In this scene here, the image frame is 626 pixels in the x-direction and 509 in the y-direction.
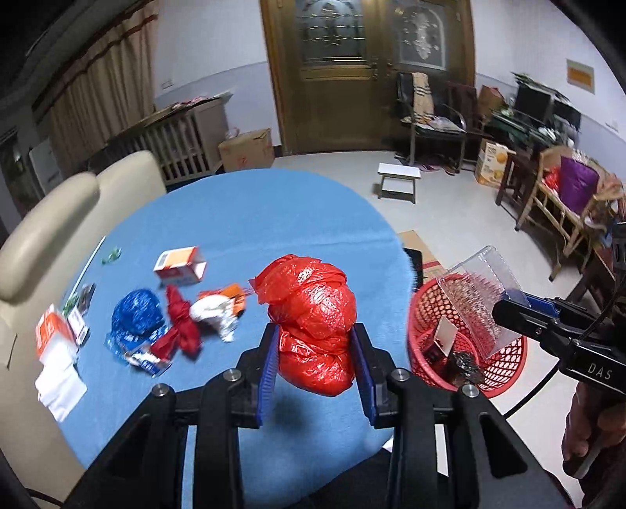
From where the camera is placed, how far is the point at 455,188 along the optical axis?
67.22 inches

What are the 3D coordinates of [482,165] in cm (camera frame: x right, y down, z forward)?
(157.3, -95.4, 165.5)

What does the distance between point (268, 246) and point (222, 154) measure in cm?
202.1

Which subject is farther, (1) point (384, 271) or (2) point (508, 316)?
(1) point (384, 271)

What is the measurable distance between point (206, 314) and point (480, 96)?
300.6 cm

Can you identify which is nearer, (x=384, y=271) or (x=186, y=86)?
(x=384, y=271)

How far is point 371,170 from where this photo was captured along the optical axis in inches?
78.62

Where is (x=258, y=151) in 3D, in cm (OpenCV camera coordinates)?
(-49.5, -108.4, 200.5)

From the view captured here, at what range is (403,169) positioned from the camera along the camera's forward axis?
149.0 centimetres

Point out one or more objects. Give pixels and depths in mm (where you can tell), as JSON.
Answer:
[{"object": "red mesh basket", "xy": [434, 309]}, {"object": "knotted red plastic bag", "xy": [313, 317], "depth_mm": 107}, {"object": "blue tablecloth", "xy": [274, 219], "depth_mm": 487}, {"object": "blue wrapper", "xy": [135, 313], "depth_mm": 280}, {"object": "clear box", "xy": [481, 298]}, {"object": "crumpled red bag", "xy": [180, 325], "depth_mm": 277}]

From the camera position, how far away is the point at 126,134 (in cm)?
145.0

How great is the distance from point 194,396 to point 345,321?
2.94 inches

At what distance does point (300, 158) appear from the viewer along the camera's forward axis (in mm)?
2381

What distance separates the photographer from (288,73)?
5.955 feet

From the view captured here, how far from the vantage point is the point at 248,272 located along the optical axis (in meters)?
0.39

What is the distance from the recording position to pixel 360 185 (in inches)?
71.05

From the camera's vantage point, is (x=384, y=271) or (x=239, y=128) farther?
(x=239, y=128)

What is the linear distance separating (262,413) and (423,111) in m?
2.63
